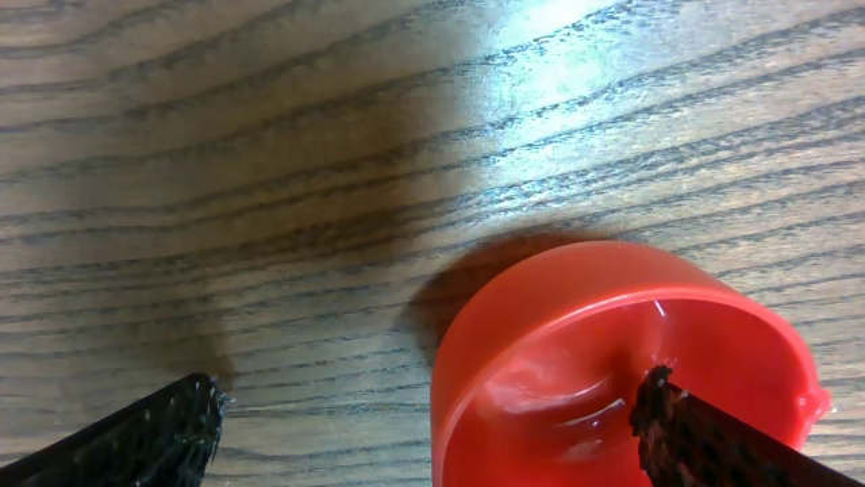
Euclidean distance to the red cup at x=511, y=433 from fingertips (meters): 0.02
